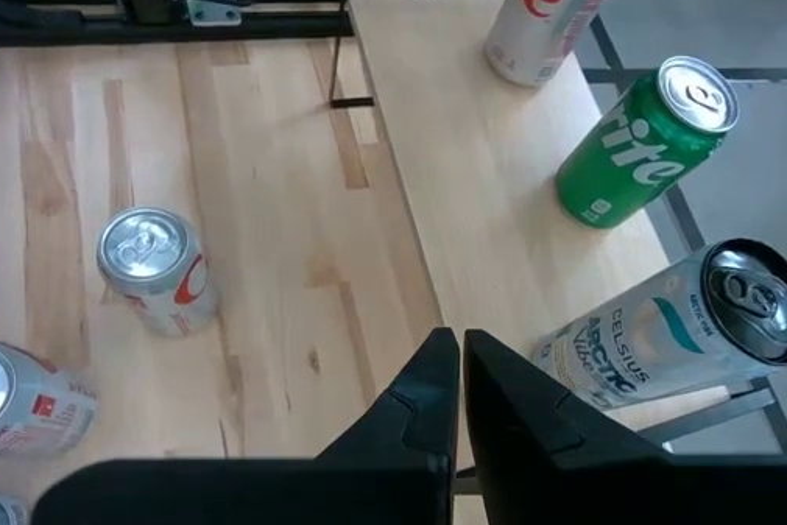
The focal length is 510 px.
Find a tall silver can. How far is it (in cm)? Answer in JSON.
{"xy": [711, 326], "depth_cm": 19.3}
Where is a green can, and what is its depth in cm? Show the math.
Location: (659, 133)
Edge pixels: (614, 106), (675, 181)
Size in pixels = sqrt((675 - 614)**2 + (181 - 106)**2) = 97 px
True size ~ 5.9 cm
Depth = focal length * true size / size in pixels = 510 * 5.9 / 97 = 31.0 cm
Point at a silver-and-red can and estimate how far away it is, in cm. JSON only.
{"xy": [150, 257], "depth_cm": 32.6}
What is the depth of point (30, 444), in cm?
31.5
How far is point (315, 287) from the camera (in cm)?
47.0
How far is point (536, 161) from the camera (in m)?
0.40
